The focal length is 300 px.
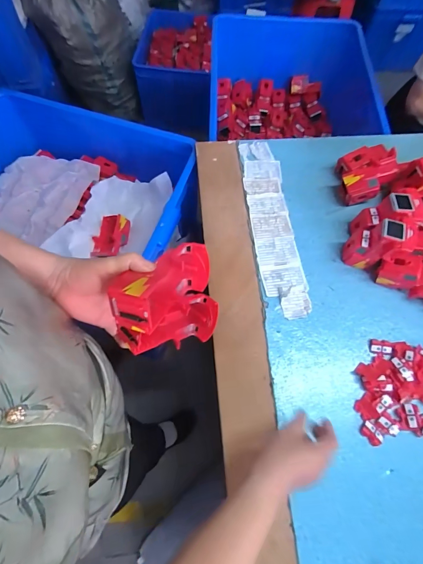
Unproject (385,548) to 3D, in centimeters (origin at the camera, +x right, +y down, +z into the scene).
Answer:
(25.4, 39.0, 44.4)

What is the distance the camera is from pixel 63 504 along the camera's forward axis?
0.633ft

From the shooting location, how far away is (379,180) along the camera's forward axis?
650 mm

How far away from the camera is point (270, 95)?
1.12 m

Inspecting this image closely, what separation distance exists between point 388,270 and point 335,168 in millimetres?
287

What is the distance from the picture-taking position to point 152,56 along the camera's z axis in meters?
1.51

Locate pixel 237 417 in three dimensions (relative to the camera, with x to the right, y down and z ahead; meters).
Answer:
(0.045, 0.230, 0.514)

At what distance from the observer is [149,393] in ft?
3.62

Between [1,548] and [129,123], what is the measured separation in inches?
32.59

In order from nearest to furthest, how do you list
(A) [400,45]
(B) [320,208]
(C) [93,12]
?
(B) [320,208] → (C) [93,12] → (A) [400,45]

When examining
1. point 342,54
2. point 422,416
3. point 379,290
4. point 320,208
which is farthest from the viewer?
point 342,54

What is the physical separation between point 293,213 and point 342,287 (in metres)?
0.20

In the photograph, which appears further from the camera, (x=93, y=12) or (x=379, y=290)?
(x=93, y=12)

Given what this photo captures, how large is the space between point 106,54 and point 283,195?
3.909 feet

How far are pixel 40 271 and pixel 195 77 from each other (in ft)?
4.56

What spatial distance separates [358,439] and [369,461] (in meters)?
0.03

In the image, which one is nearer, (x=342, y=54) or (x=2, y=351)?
(x=2, y=351)

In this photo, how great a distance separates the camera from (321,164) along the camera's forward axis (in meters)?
0.74

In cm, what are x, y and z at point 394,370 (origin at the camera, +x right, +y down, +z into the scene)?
(32.5, 15.7, 53.8)

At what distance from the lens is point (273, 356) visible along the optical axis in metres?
0.56

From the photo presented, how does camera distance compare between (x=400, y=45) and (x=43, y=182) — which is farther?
(x=400, y=45)

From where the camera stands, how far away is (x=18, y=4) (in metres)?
1.16

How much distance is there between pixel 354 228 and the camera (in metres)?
0.64
